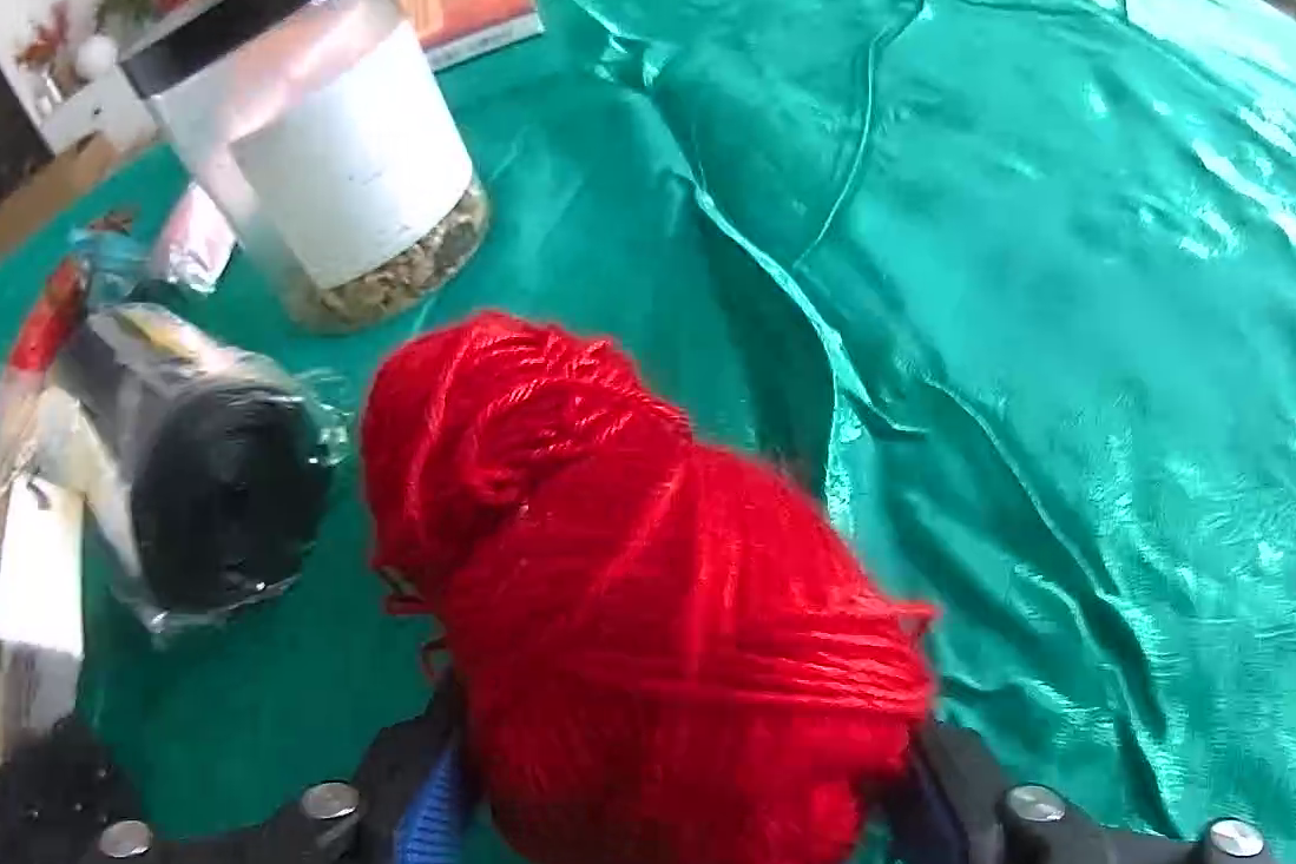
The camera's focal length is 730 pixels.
> Who's closer to the camera, the red yarn ball or the green tablecloth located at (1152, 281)?
The red yarn ball.
> the red yarn ball how wide
In cm, please.
About 6.1 centimeters.
